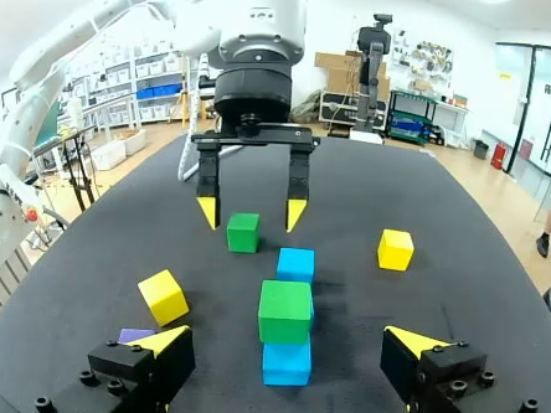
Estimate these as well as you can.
<question>The green cube at (284, 303) less wide than 50 mm?</question>
<answer>yes</answer>
